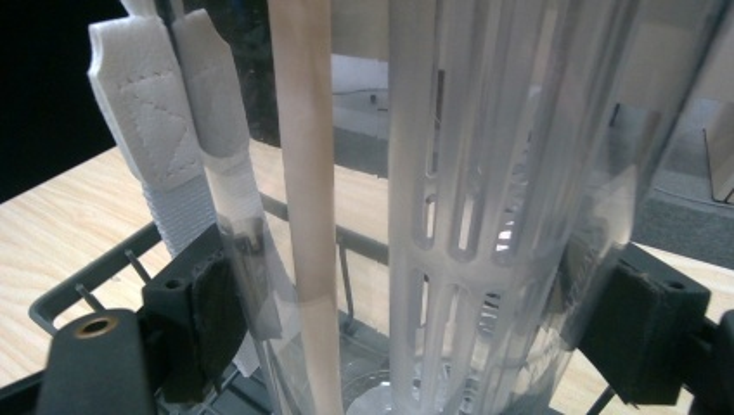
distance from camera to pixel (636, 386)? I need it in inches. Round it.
3
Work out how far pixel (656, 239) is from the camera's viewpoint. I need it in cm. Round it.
121
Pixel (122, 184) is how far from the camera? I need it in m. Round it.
0.37
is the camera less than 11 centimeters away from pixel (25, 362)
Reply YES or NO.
NO
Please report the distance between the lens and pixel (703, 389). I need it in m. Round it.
0.06
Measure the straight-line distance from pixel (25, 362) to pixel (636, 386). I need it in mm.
311
